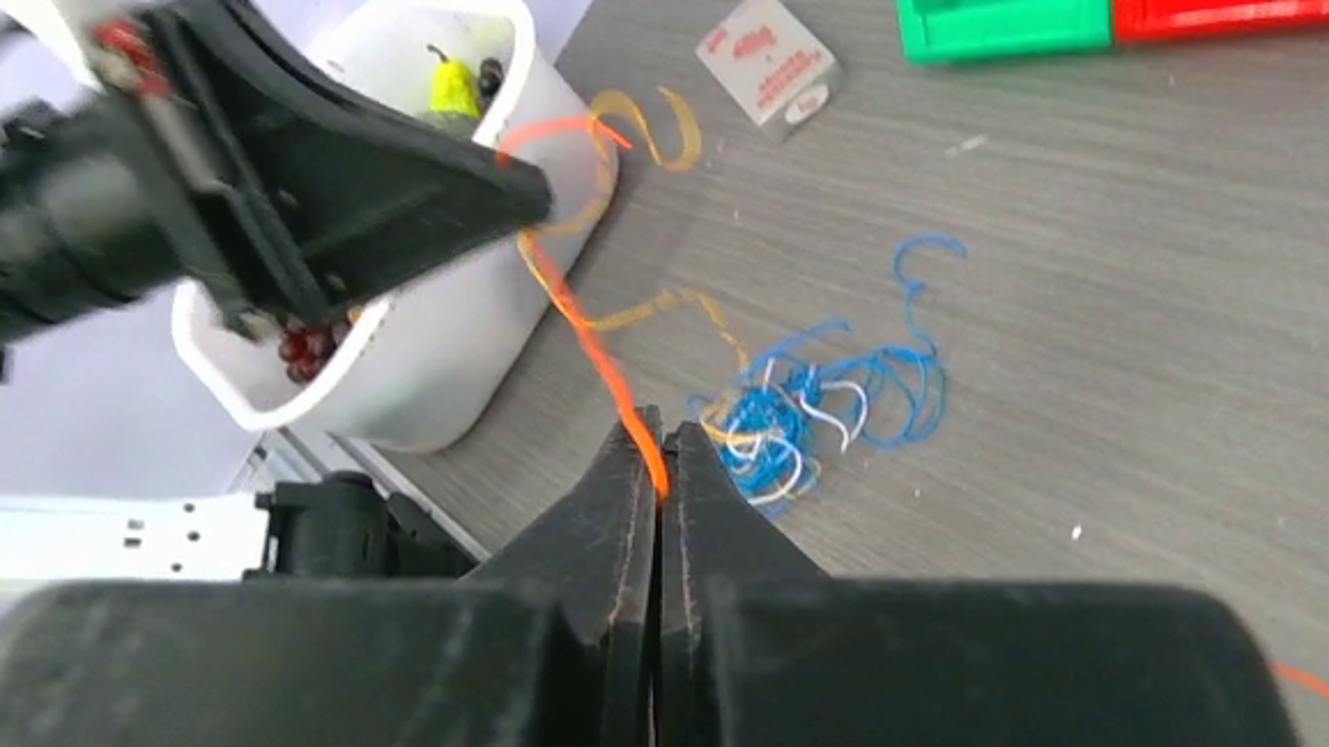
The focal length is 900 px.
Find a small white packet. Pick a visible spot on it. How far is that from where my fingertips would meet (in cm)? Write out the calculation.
Where the fingertips would meet: at (660, 439), depth ≈ 14.9 cm
Small white packet: at (766, 56), depth ≈ 62.9 cm
Ahead = object depth − fingertip depth = 62.9 − 14.9 = 48.0 cm
Right of the fingertips ≈ 6.5 cm
Down from the fingertips ≈ -20.9 cm
Distance = √(ahead² + right² + down²) = √(48.0² + 6.5² + (-20.9)²) = 52.8 cm
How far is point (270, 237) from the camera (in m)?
0.265
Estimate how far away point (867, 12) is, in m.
0.630
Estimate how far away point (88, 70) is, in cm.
23.1
